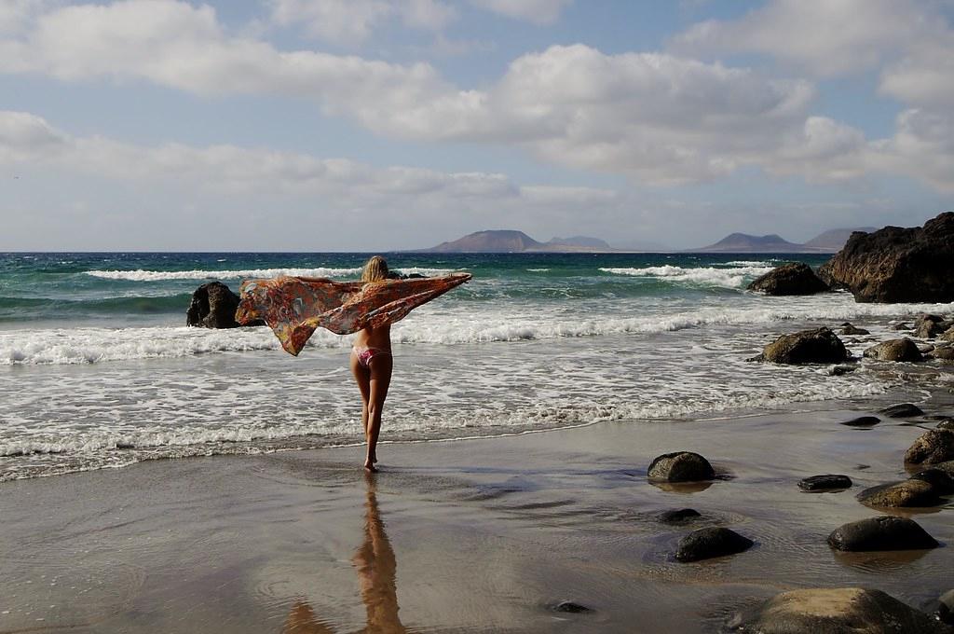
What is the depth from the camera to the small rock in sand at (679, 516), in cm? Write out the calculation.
Edge pixels: (657, 518), (701, 514)
Real size parallel to the image plane: about 30.1 cm
Size in pixels = sqrt((701 - 657)^2 + (518 - 514)^2) = 44 px
Focal length: about 790 px
Depth = focal length * real size / size in pixels = 790 * 30.1 / 44 = 540.4 cm
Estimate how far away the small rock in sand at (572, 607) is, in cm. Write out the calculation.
Edge pixels: (551, 606), (591, 608)
Real size parallel to the image plane: about 20.0 cm
Size in pixels = sqrt((591 - 551)^2 + (608 - 606)^2) = 40 px
Depth = focal length * real size / size in pixels = 790 * 20.0 / 40 = 395.0 cm
